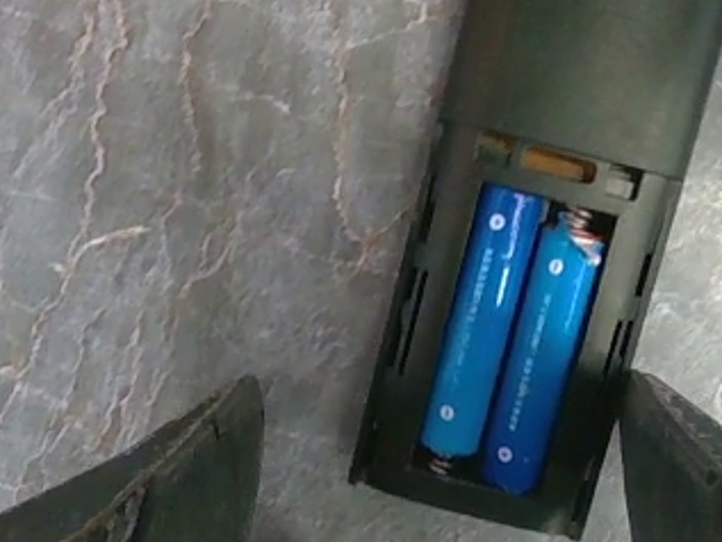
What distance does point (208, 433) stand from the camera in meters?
0.123

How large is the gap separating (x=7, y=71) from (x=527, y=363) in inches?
3.83

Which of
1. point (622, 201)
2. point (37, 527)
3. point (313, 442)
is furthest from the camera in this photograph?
point (313, 442)

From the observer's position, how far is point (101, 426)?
6.21 inches

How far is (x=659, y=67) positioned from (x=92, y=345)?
4.05 inches

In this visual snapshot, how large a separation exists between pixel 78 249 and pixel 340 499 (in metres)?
0.061

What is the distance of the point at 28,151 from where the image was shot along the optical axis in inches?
6.07

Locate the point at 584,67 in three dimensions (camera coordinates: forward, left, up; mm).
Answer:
(130, -33, 30)

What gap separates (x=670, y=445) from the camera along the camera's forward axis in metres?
0.114

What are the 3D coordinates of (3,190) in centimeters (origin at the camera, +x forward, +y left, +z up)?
(15.5, 5.9, 1.3)

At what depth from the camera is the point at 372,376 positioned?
0.494ft

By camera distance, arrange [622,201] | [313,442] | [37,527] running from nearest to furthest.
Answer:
[37,527] → [622,201] → [313,442]

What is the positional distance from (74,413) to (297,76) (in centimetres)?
6.9

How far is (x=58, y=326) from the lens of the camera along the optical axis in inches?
6.17

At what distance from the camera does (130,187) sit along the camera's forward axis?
0.153m

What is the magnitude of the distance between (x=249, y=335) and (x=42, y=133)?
1.88 inches

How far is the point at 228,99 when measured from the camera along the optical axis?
15.0cm

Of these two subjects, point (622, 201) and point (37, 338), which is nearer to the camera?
point (622, 201)

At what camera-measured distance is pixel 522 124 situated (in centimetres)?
13.3

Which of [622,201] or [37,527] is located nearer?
[37,527]

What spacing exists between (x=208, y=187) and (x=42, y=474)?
0.191ft

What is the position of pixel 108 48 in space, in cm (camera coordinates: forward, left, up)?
(15.1, 4.1, 3.6)

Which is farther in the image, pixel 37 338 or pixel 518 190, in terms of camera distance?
pixel 37 338
